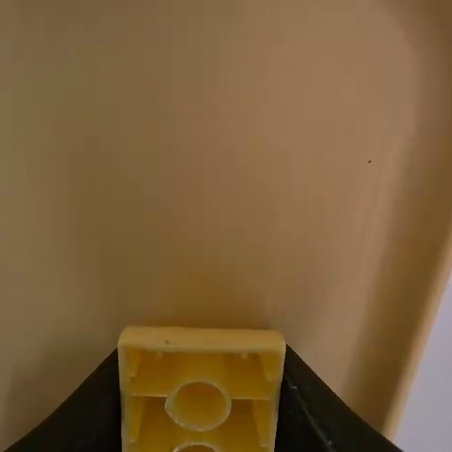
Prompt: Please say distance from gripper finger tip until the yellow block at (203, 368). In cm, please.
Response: approx. 1.9 centimetres

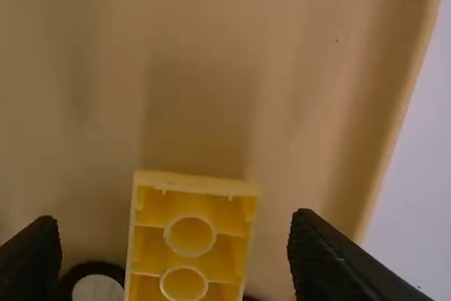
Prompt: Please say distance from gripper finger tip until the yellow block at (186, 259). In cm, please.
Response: approx. 1.2 centimetres

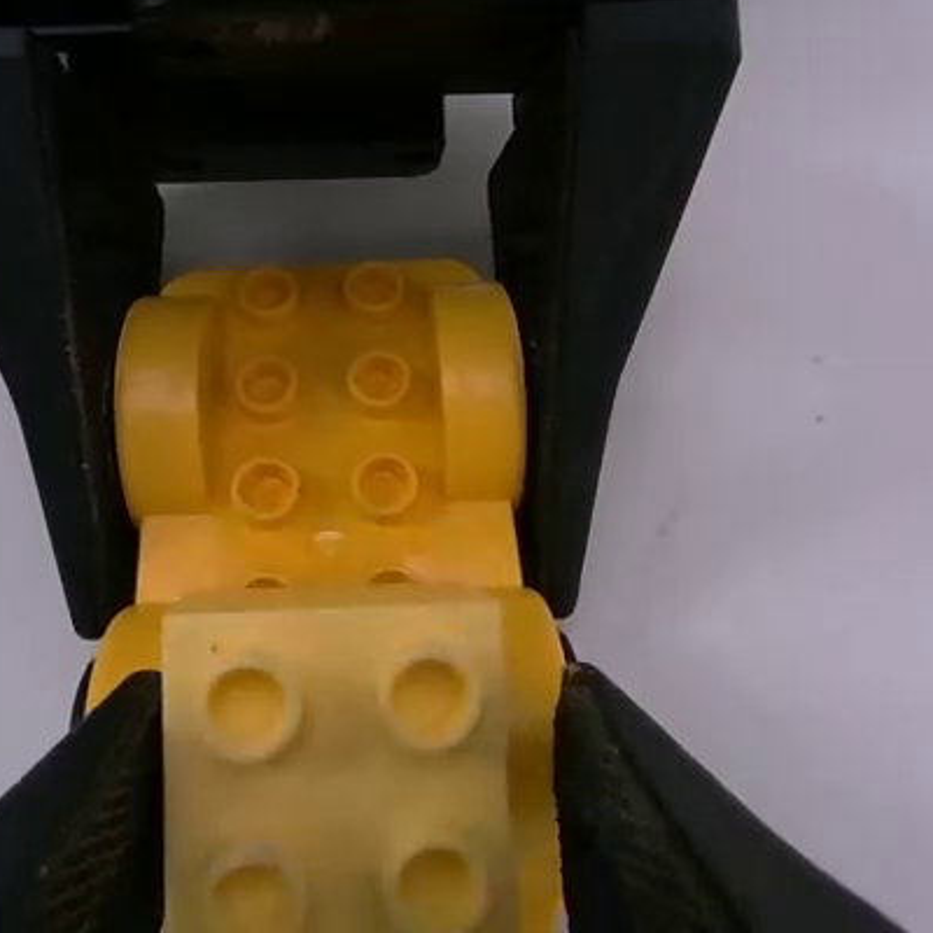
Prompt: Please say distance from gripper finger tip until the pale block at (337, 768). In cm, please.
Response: approx. 1.3 centimetres

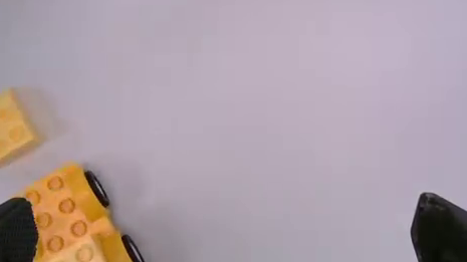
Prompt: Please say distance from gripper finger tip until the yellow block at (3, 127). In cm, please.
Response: approx. 21.8 centimetres

